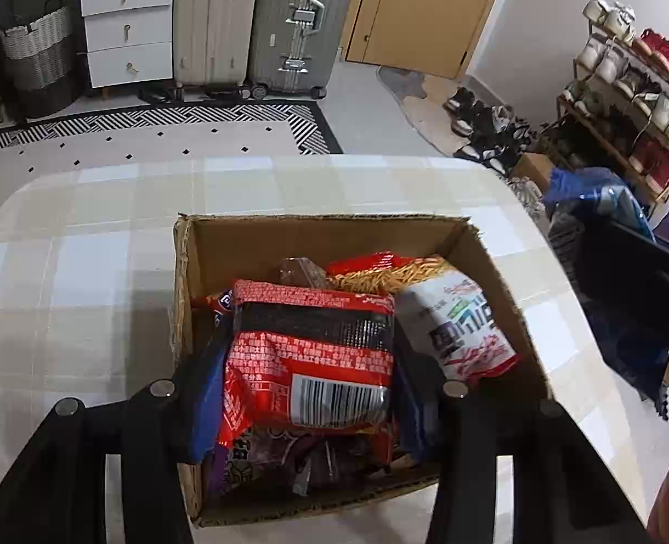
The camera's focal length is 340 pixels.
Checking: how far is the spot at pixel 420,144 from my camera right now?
53.2 inches

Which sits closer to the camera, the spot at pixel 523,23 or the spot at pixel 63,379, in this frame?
the spot at pixel 63,379

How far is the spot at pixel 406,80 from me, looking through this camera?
69.6 inches

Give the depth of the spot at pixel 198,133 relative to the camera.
40.9 inches

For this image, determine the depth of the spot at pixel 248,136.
42.9 inches

